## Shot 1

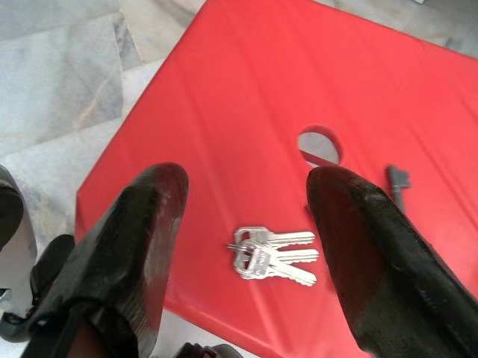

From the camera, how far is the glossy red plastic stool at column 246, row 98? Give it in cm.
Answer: 20.6 cm
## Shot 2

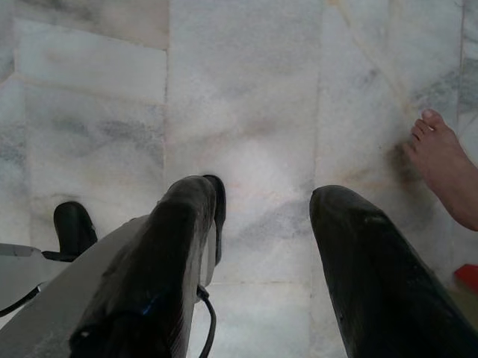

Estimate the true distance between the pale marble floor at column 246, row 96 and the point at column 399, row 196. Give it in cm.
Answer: 41.0 cm
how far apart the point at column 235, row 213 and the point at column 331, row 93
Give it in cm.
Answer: 33.6 cm
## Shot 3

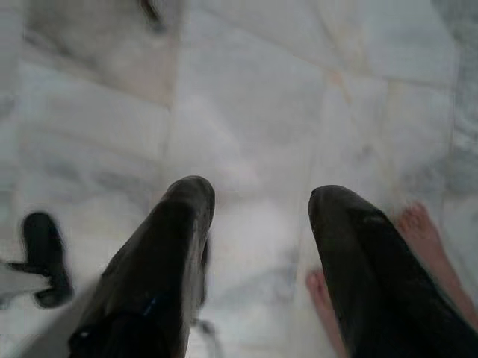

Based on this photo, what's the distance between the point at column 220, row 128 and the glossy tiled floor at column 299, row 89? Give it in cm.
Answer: 19.3 cm
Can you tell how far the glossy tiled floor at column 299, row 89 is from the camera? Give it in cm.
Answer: 65.6 cm
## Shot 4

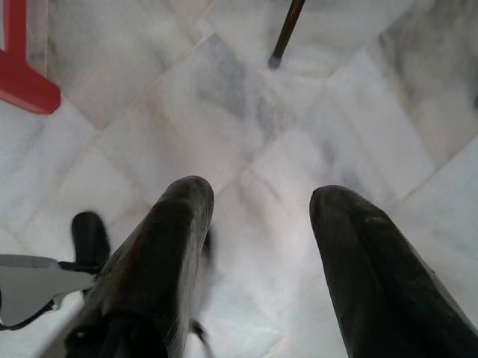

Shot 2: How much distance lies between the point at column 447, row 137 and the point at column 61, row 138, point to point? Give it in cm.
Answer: 75.0 cm
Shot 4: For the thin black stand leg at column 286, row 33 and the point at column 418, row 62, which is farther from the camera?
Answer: the point at column 418, row 62
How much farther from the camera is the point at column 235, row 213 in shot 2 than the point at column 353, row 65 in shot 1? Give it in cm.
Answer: 42.8 cm
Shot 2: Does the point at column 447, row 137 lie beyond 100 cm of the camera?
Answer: no
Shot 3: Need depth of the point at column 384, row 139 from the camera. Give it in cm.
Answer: 67.6 cm
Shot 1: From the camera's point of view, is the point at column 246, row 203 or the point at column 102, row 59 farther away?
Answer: the point at column 102, row 59
